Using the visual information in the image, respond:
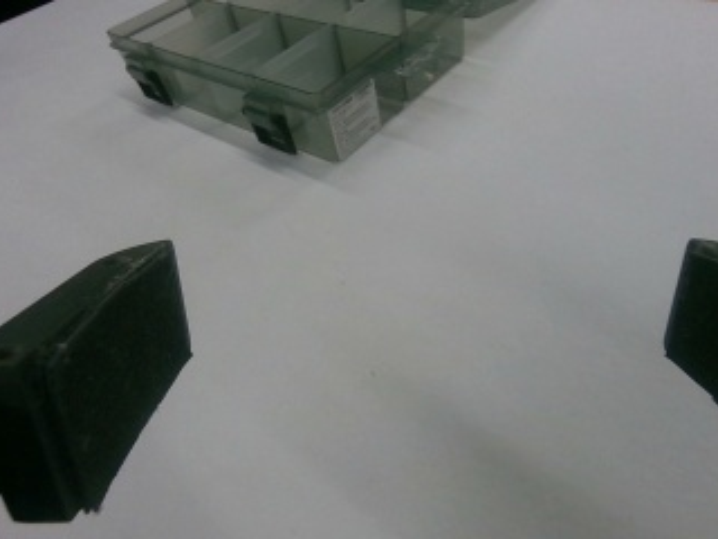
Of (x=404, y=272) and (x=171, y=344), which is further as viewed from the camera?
(x=404, y=272)

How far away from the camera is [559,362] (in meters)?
0.160

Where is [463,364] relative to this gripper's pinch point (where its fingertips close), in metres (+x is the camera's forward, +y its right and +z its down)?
(0.056, 0.020, 0.027)

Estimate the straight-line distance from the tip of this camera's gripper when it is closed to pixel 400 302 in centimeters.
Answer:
7.9

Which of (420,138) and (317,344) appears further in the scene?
(420,138)

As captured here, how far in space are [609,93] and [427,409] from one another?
206 millimetres

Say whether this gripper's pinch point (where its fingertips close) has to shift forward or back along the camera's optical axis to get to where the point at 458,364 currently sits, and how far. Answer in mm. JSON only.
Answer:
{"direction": "forward", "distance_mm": 56}

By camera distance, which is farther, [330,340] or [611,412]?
[330,340]

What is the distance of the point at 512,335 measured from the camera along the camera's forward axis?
170mm

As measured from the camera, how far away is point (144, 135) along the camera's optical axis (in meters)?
0.312

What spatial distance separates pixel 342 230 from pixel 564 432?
125mm

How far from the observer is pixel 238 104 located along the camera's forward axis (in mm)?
277

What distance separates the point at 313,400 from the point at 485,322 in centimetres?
6.8

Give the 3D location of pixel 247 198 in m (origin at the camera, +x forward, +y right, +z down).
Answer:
(0.253, -0.056, -0.036)

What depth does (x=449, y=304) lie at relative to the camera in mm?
185

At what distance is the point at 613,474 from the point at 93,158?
0.316 metres

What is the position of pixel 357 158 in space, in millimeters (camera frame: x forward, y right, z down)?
(258, 0, -58)

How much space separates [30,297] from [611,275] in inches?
9.94

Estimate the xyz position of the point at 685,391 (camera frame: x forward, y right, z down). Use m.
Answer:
(0.144, 0.102, 0.038)

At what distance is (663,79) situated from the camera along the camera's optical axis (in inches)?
10.00

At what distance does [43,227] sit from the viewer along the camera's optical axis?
0.267 m

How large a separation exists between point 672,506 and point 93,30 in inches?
21.72

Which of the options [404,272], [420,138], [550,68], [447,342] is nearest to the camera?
[447,342]

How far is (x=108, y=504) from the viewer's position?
16.2 centimetres

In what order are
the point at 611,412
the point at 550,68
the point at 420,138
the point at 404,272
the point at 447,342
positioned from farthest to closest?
the point at 550,68 > the point at 420,138 > the point at 404,272 > the point at 447,342 > the point at 611,412

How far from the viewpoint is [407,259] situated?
0.672 feet

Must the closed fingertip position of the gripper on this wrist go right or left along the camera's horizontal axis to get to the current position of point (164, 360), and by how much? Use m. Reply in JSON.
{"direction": "left", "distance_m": 0.048}
